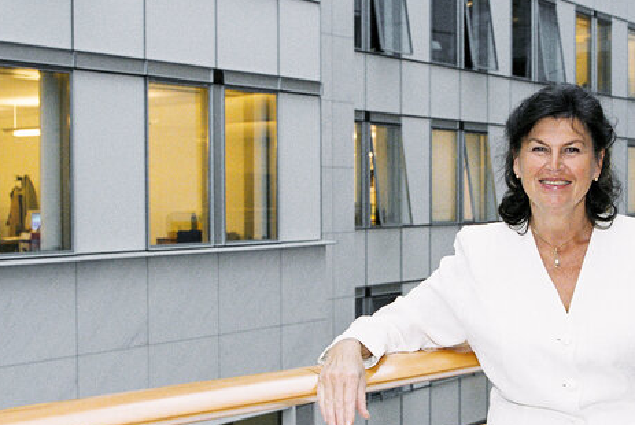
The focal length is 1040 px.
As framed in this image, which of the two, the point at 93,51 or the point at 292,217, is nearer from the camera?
the point at 93,51

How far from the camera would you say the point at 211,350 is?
14832 millimetres

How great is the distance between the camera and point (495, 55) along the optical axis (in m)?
23.2

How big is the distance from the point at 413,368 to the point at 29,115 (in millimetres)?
10862

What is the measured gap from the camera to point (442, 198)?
22016mm

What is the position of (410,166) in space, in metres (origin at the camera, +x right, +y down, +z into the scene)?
(1.87, -0.92, 20.76)

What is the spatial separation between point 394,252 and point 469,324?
680 inches

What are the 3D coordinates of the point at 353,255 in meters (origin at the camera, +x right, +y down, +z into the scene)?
(0.64, 0.78, 18.62)

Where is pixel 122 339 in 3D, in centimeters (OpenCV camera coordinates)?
(-254, 166, 1367)

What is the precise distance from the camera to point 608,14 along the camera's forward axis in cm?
2816

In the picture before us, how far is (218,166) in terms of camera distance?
15552 millimetres

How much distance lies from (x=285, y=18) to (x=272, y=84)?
3.46 ft

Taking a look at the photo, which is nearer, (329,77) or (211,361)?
(211,361)

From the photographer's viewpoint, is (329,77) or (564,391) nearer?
(564,391)

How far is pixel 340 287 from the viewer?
18.4 meters

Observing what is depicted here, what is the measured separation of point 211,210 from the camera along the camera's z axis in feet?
50.5

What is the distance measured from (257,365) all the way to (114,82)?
4.65 meters

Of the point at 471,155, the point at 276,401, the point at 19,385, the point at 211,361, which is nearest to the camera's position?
the point at 276,401

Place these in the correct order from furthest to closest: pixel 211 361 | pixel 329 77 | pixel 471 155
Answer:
1. pixel 471 155
2. pixel 329 77
3. pixel 211 361

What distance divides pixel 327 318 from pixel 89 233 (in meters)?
5.01

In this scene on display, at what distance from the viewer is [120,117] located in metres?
13.9

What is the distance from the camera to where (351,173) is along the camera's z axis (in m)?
18.3

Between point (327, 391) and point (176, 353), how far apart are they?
11.9 meters
